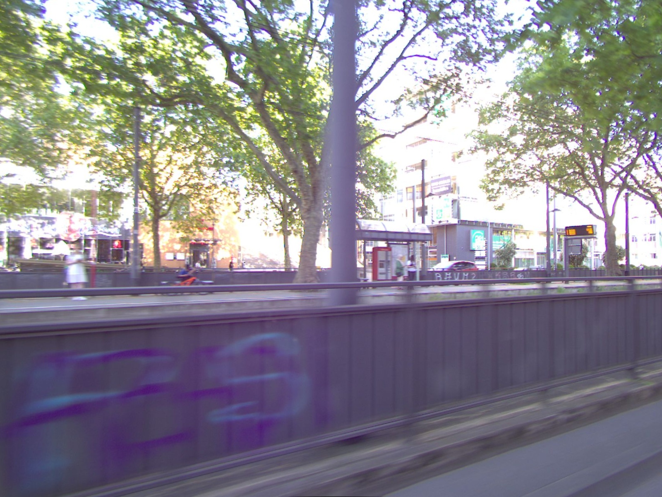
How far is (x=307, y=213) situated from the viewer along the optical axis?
674 inches

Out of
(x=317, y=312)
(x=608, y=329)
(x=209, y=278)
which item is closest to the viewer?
(x=608, y=329)

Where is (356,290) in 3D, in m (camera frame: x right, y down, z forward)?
(0.15, 0.24, 2.37)

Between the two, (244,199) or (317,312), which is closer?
(317,312)

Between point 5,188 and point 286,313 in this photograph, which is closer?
point 286,313

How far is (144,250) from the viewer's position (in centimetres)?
5248

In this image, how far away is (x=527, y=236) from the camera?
64.4 metres

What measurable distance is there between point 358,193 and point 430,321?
7.84 m

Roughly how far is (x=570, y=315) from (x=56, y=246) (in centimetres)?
5549

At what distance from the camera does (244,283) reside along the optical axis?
673 inches

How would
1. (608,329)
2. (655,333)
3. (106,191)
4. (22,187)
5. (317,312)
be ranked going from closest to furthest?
(608,329)
(655,333)
(317,312)
(106,191)
(22,187)

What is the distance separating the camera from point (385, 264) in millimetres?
19966

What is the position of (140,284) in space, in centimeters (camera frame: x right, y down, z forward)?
(-702, 127, 1516)

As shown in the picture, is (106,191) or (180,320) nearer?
(180,320)

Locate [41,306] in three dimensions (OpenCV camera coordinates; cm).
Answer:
(-691, 134, 984)

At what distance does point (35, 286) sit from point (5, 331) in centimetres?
616

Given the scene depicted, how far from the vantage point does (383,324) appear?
9.44m

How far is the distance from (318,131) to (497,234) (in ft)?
203

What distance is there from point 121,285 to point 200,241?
123 ft

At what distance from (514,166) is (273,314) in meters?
23.8

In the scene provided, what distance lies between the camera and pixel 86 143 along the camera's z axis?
25.9 metres

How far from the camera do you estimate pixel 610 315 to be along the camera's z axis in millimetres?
3842

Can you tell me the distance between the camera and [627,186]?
1362 inches
